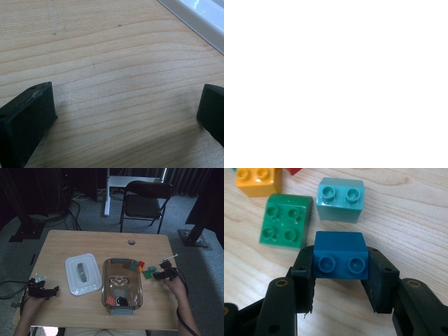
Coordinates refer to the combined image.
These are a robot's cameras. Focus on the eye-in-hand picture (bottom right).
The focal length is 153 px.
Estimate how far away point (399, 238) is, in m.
0.124
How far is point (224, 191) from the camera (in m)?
0.142
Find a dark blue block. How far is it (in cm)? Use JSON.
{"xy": [340, 257], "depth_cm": 8.3}
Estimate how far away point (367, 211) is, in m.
0.129
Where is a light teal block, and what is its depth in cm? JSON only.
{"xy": [340, 200], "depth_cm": 10.2}
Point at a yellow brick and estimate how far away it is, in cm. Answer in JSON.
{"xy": [258, 180], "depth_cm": 12.0}
